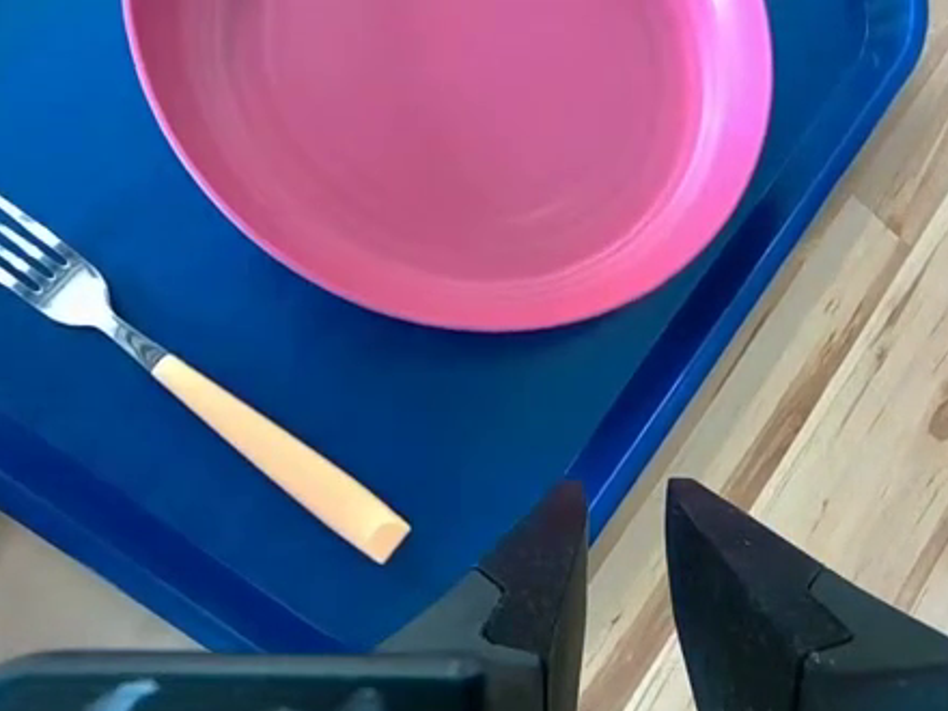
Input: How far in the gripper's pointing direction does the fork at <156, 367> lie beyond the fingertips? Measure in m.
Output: Something like 0.144 meters.
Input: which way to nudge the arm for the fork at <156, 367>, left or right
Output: Left for the fork at <156, 367>.
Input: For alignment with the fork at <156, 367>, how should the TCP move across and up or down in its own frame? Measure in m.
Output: It's 0.162 meters to the left and 0.023 meters down.
